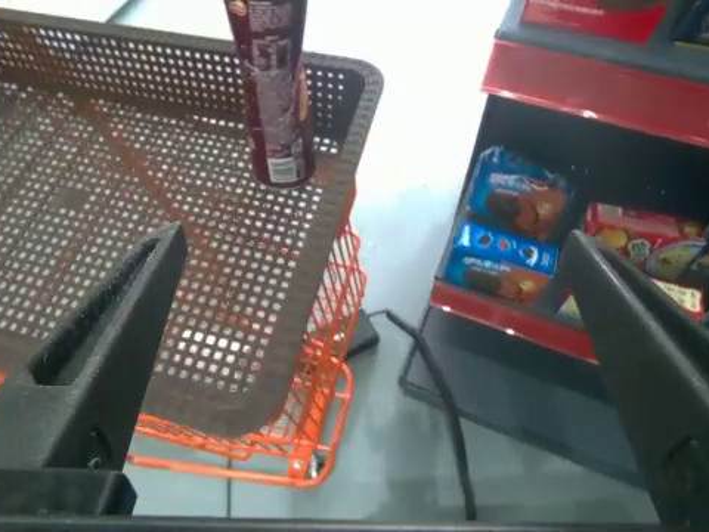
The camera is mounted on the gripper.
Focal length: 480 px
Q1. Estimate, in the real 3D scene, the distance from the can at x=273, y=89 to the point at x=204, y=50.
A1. Just about 0.164 meters.

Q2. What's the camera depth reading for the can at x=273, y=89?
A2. 0.370 meters or so.

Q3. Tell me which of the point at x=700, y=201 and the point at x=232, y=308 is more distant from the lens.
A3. That's the point at x=700, y=201.

